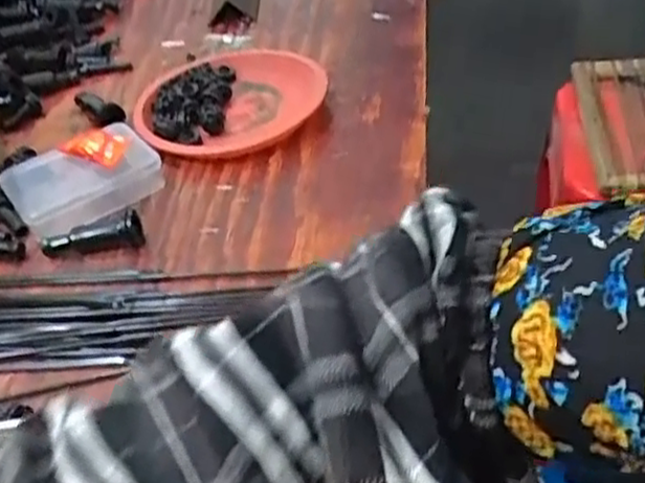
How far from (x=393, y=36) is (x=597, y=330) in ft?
1.765

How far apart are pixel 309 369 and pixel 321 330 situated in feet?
0.041

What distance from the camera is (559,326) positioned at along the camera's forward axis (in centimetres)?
22.2

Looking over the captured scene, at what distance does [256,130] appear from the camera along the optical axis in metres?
0.614

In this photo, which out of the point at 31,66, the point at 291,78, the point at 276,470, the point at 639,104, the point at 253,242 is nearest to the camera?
the point at 276,470

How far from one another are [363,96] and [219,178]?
14.4 cm

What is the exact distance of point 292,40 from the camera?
2.393 feet

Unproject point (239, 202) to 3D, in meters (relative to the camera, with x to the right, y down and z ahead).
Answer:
(-0.059, -0.028, 0.554)

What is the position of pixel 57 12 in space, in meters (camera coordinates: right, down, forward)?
(-0.271, -0.235, 0.795)

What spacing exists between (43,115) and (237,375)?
521 mm

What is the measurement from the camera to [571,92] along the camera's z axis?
1.087 meters

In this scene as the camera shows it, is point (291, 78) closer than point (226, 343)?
No

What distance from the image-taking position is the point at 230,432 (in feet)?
0.766

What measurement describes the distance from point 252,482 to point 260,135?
1.348 ft

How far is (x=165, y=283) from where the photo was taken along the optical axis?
49.1 centimetres

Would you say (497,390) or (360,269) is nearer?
(497,390)

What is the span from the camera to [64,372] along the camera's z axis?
443 mm

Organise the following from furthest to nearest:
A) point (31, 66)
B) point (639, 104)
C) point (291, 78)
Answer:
1. point (639, 104)
2. point (31, 66)
3. point (291, 78)

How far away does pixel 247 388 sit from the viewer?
0.241 m

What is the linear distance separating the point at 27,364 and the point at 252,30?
0.431m

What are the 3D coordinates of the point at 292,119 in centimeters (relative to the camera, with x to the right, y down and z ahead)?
(-2.3, -9.5, 60.5)

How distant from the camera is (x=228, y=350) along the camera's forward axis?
24.4 cm

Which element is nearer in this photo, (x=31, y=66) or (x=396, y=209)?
(x=396, y=209)
